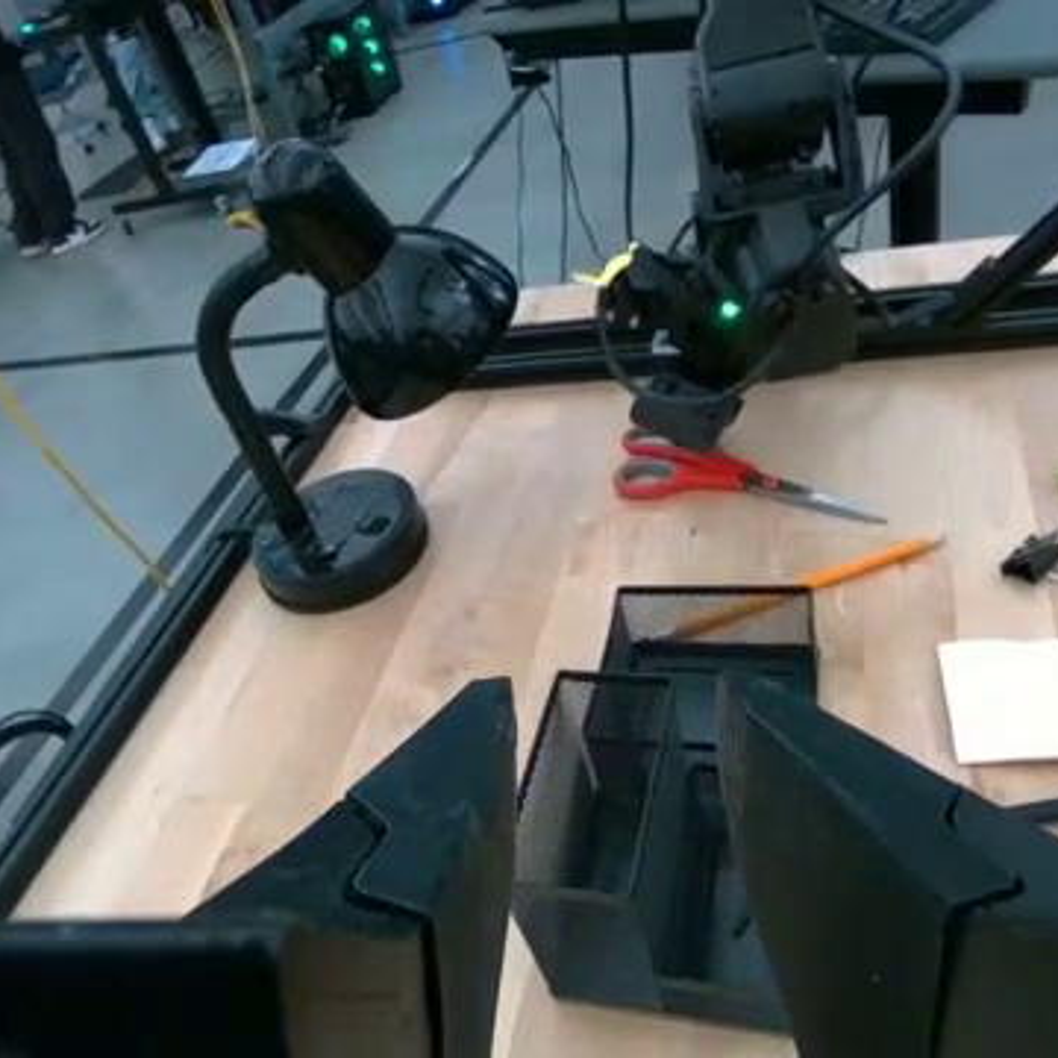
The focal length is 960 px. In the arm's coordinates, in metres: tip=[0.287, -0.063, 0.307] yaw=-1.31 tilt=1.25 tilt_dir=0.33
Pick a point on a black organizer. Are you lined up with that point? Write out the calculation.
Black organizer: at (633, 915)
Spot straight below the gripper: below the picture
Error right in the picture ≈ -0.018 m
Error up in the picture ≈ 0.112 m
Picture right, in the arm's axes = (cos(yaw), sin(yaw)) = (cos(-1.31), sin(-1.31)) = (0.258, -0.966)
Picture up, in the arm's axes = (-sin(yaw), cos(yaw)) = (0.966, 0.258)
Move = error right · picture right + error up · picture up = -0.018 · (0.258, -0.966) + 0.112 · (0.966, 0.258) = (0.104, 0.046) m
New position = tip + move = (0.287, -0.063) + (0.104, 0.046) = (0.391, -0.017) m
Distance to move = √(0.104² + 0.046²) = 0.114 m
Lined up (within 0.02 m)? 0.114 ≥ 0.02, so no
